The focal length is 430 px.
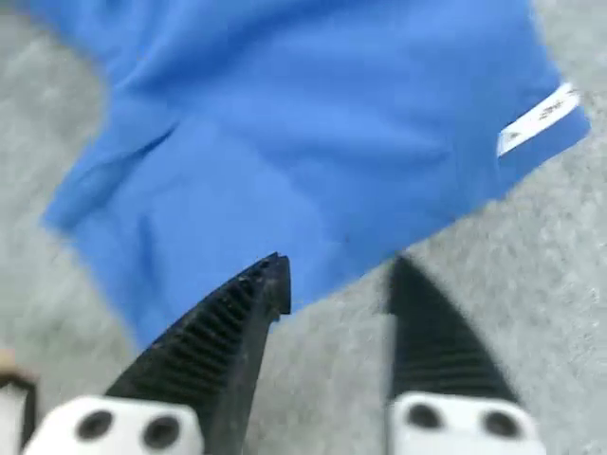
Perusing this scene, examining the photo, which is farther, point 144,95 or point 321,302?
point 321,302

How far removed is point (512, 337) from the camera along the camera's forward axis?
0.886ft

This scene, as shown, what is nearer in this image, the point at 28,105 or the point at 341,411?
the point at 28,105

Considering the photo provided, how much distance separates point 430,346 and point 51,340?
0.177 meters

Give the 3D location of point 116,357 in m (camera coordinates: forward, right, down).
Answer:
(0.207, -0.088, 0.065)

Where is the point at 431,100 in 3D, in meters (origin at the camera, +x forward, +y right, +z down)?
(0.202, 0.062, -0.057)

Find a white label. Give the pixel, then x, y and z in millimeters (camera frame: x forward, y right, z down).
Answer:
(541,118), at (220, 124, -53)

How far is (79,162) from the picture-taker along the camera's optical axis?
0.176 metres

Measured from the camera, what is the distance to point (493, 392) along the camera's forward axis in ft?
0.260

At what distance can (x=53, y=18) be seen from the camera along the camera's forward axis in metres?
0.157

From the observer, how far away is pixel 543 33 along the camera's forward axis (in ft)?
0.674

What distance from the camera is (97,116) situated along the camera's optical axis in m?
0.172

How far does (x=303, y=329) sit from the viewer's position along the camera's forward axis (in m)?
0.230

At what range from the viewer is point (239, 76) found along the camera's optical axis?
0.179 metres

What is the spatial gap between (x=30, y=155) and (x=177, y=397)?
0.135 m

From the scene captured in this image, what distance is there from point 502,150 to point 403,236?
6.6 cm

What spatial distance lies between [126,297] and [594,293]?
0.908ft

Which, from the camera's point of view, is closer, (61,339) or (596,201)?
(61,339)
